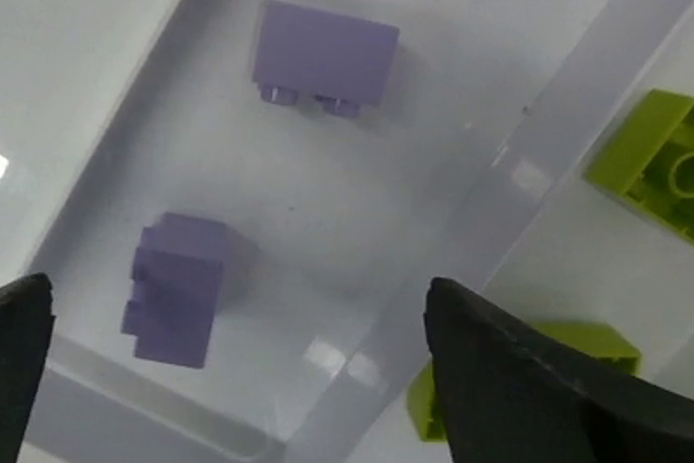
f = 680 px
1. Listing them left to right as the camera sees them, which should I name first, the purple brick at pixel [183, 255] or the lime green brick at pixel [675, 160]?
The purple brick.
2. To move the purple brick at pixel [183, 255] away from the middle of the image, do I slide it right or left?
Left.
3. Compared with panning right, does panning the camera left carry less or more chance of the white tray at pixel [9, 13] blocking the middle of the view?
More.
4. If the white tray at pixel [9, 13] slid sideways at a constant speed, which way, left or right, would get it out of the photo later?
Right.
